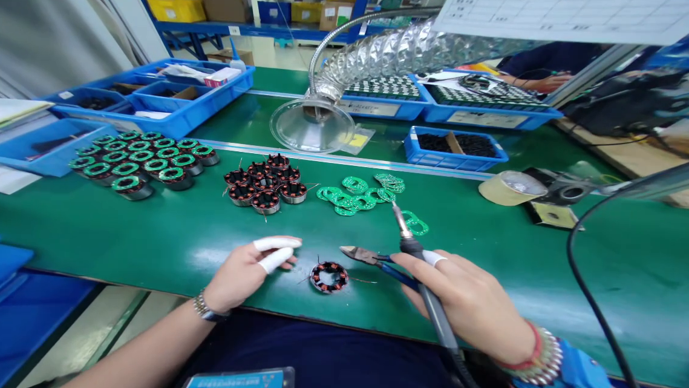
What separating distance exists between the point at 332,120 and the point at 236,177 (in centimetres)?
28.5

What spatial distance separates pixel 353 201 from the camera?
0.39 meters

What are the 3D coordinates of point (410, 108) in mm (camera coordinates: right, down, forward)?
(196, -353, 653)

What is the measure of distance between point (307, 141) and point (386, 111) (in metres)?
0.35

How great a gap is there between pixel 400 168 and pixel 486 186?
0.18 metres

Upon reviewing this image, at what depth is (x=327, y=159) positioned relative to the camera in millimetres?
485

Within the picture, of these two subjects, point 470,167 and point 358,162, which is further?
point 470,167

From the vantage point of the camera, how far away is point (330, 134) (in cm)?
49.1

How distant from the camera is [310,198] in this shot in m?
0.38

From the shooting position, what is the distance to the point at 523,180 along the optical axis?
0.49 m

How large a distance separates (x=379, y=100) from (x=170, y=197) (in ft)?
2.20

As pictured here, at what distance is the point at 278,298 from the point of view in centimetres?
24.9

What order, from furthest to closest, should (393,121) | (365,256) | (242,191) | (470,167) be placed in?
(393,121) → (470,167) → (242,191) → (365,256)

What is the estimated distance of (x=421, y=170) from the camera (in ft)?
1.66

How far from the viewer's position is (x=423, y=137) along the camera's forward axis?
0.56m

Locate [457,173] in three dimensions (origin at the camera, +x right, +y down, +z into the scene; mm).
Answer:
(260, -64, 525)

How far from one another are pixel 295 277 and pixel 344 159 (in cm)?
36.5

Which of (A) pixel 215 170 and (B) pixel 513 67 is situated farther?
(B) pixel 513 67

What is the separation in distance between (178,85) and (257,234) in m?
0.70

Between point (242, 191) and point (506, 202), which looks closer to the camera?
point (242, 191)

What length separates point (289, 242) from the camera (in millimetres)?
242

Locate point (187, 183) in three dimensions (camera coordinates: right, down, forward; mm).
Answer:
(-328, -30, 337)

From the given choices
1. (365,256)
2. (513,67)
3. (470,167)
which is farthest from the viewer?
(513,67)
